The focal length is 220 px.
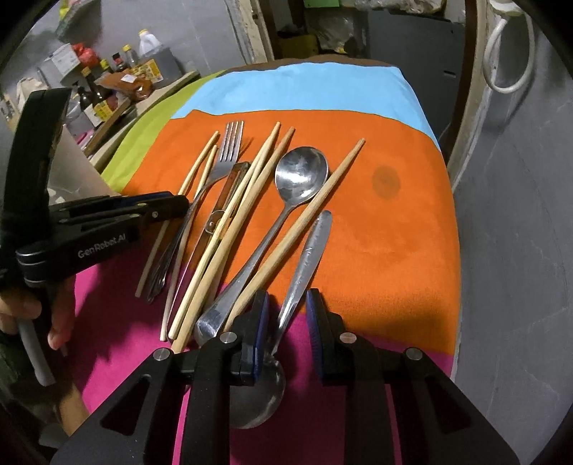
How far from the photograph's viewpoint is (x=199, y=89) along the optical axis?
31.2 centimetres

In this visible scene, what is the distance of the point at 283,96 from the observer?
0.236 metres

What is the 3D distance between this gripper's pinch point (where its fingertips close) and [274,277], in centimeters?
1.5

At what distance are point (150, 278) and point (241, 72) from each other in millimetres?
383

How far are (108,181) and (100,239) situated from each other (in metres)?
0.268

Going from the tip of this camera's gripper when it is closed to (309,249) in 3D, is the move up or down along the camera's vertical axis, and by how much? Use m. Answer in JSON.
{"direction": "up", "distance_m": 0.030}

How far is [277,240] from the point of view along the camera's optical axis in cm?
14.3

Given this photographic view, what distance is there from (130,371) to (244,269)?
121 millimetres

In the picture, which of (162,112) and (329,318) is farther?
(162,112)

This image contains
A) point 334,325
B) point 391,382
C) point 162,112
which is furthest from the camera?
point 162,112

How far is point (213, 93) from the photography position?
27.8 centimetres

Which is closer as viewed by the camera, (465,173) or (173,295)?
(173,295)

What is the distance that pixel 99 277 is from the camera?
165 millimetres

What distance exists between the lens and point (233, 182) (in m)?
0.170

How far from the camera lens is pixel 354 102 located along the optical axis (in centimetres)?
20.2

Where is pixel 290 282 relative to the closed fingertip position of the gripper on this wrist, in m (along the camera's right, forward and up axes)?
(0.003, -0.006, 0.012)

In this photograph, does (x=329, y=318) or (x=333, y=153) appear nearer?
(x=329, y=318)

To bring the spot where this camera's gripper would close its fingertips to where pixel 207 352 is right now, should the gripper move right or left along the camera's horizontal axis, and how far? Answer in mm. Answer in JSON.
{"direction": "left", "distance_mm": 28}

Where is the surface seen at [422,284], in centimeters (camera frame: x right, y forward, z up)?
(8.0, 10.8, -2.7)

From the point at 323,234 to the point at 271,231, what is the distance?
3.5 cm

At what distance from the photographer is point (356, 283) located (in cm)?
11.7

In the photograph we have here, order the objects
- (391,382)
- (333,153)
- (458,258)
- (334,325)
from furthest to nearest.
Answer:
(333,153) → (458,258) → (334,325) → (391,382)

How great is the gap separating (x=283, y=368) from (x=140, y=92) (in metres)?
0.844

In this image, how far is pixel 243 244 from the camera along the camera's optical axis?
5.75 inches

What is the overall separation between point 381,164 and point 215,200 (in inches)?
5.46

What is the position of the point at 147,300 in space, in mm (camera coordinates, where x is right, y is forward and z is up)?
(-105, 141, -47)

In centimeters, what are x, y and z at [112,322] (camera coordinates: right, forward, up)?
(-14.8, 13.6, -7.2)
